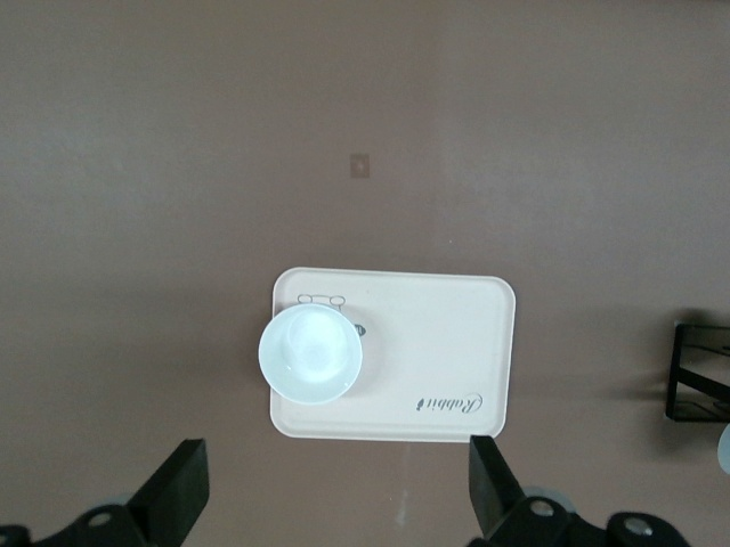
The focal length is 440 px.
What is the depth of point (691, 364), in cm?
58.3
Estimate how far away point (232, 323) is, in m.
0.560
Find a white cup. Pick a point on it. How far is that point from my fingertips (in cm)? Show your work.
Where the fingertips would meet: at (340, 445), depth ≈ 16.4 cm
White cup: at (310, 348), depth ≈ 54.8 cm
Forward = object depth − fingertip depth = 54.8 − 16.4 = 38.4 cm
Right of the fingertips ≈ -6.1 cm
Down from the fingertips ≈ 2.4 cm
Total distance = √(forward² + right² + down²) = √(38.4² + (-6.1)² + 2.4²) = 39.0 cm
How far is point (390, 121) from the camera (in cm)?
54.0
